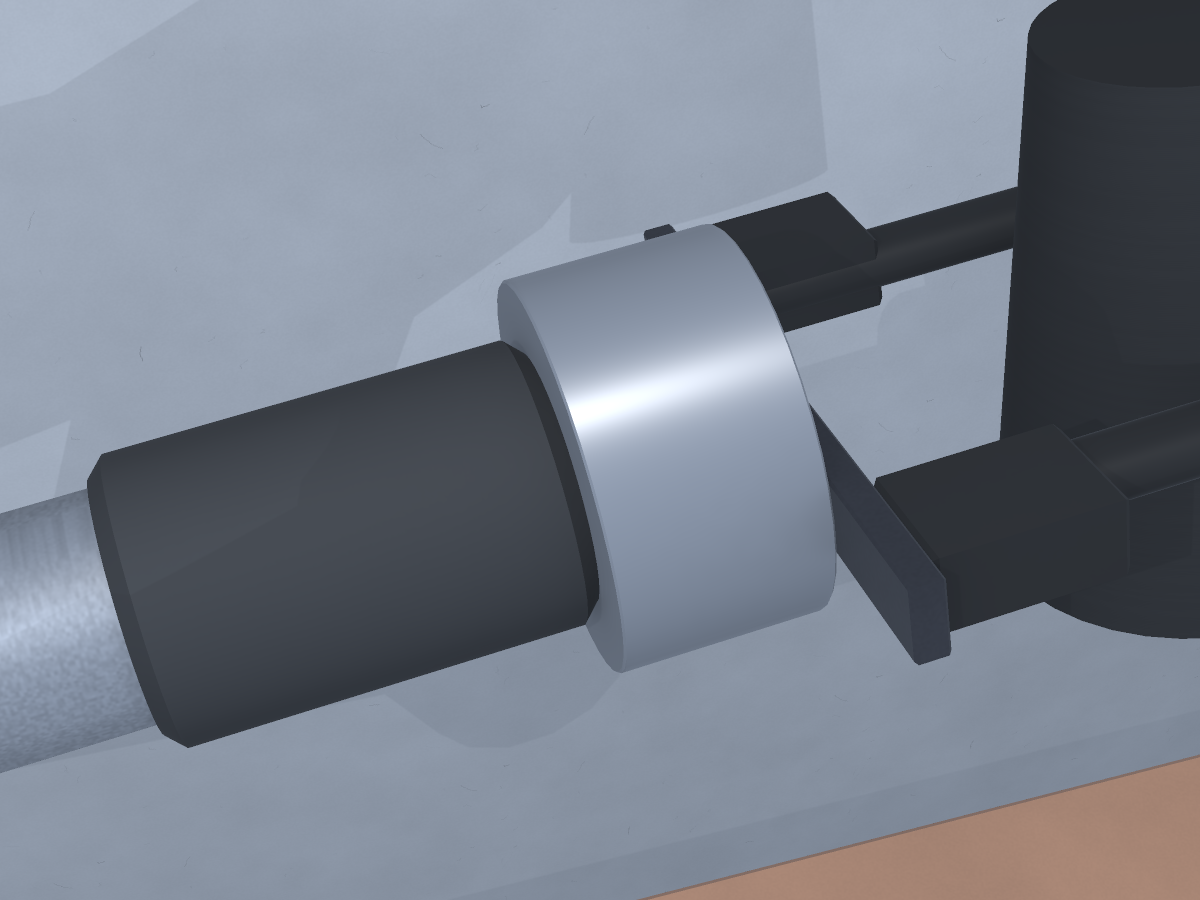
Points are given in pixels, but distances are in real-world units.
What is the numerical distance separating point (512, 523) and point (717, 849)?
568 mm

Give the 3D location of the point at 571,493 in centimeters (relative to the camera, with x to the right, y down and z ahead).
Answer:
(-0.4, 0.7, 31.5)

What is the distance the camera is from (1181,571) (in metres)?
0.350

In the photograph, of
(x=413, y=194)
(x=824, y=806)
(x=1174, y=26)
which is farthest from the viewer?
(x=824, y=806)

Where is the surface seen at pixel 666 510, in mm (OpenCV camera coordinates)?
(10, 9, 308)

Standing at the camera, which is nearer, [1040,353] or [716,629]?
[716,629]

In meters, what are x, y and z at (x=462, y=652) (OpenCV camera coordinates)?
(-0.022, 0.033, 0.325)

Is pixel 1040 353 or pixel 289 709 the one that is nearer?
pixel 289 709

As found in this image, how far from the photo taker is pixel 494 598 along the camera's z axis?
12.46 inches

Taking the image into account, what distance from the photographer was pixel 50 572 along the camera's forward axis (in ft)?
1.011

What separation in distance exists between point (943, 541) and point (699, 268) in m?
0.060

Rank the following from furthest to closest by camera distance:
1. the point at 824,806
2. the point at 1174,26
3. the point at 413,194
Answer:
the point at 824,806
the point at 413,194
the point at 1174,26

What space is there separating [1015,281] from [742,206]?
9.83 inches

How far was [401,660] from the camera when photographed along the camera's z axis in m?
0.320

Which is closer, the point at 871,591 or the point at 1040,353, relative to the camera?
the point at 871,591

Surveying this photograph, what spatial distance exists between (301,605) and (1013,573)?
0.355 ft

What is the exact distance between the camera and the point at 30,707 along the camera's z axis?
30.8cm

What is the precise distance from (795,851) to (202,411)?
0.395 m

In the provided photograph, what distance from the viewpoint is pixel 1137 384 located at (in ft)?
1.103

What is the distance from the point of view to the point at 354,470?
1.021 feet

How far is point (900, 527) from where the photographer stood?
300mm

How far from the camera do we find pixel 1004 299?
66.3cm

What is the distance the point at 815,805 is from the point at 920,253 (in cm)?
51.0
